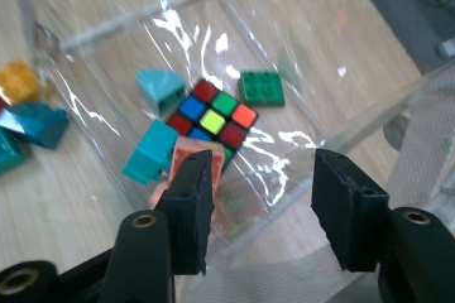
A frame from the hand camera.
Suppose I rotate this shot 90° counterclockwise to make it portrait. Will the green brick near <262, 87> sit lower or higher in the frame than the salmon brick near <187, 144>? Higher.
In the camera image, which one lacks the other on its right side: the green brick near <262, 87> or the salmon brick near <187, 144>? The green brick.
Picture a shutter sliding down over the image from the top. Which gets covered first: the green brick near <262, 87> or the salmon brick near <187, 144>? The green brick.
